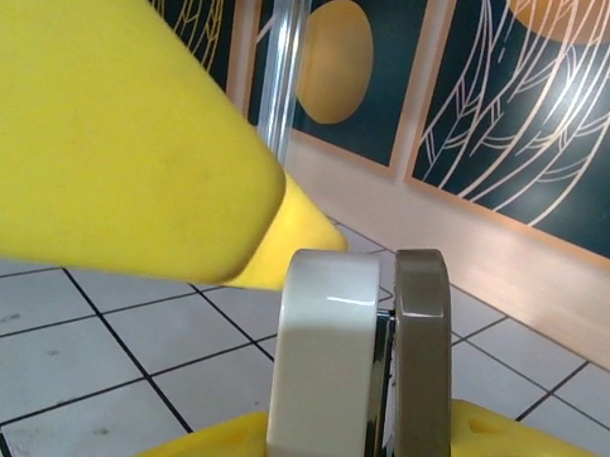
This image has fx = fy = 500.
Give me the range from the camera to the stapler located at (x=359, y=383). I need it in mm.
74 mm.
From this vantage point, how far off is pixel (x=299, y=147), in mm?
834 mm.
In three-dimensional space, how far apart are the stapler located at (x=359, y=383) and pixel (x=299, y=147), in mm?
777 mm.
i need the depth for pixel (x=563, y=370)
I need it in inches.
19.2 in.
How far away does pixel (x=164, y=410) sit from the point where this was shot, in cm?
36.0 cm.
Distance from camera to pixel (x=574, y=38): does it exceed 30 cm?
Yes.
